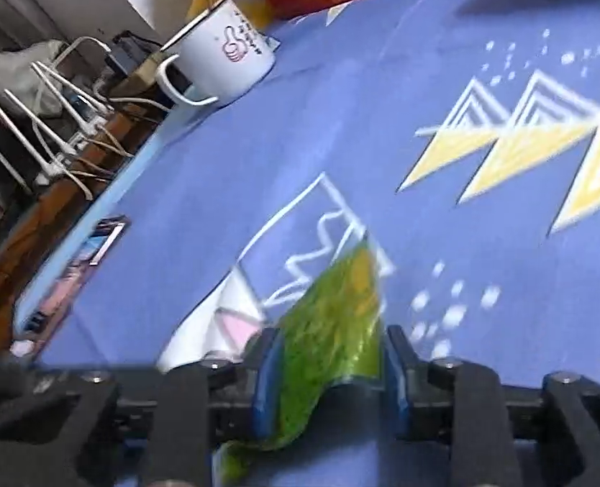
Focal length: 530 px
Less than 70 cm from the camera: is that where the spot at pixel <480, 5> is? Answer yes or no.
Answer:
yes
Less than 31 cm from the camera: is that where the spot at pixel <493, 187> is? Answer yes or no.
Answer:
yes
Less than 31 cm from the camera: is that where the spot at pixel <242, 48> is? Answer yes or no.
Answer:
no
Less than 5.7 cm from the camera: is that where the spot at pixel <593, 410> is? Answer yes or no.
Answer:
no
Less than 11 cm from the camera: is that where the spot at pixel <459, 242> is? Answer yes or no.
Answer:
no
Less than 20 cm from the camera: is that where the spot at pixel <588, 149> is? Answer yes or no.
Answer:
yes
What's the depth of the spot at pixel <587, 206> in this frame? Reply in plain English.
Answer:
The spot at pixel <587, 206> lies at roughly 14.7 cm from the camera.
